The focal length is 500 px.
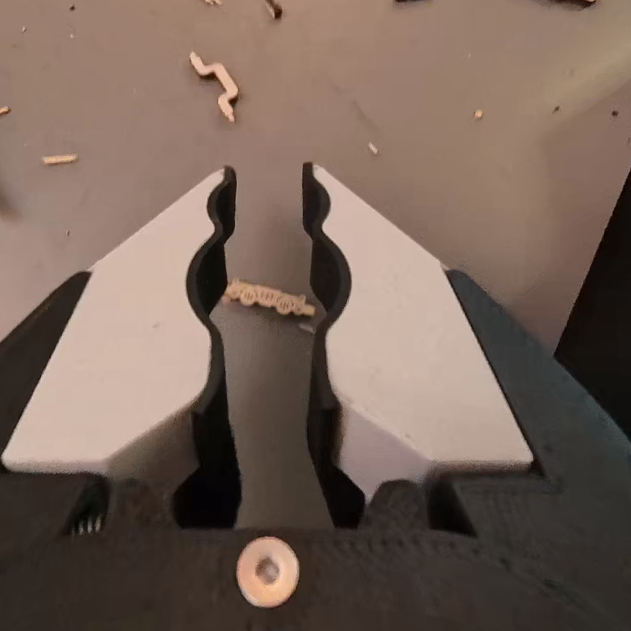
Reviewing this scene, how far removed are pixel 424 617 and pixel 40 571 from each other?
0.037 meters

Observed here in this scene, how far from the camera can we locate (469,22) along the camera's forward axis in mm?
195

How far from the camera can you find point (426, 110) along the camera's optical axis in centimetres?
18.7

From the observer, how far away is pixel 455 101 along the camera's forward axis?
0.189m

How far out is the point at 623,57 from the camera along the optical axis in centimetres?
20.2

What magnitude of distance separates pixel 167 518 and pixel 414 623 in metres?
0.027

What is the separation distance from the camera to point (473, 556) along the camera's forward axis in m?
0.057

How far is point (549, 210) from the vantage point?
189 millimetres

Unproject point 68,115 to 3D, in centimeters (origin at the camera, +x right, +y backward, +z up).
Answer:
(-9.2, -16.7, 7.5)

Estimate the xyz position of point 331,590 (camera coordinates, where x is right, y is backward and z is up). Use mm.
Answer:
(1, -54, -25)

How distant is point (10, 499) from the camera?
61mm

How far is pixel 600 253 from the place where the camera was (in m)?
0.190

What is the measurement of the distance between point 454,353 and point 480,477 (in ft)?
0.064

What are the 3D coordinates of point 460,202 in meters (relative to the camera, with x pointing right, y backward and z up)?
(0.053, -0.185, 0.044)

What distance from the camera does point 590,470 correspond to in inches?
2.75
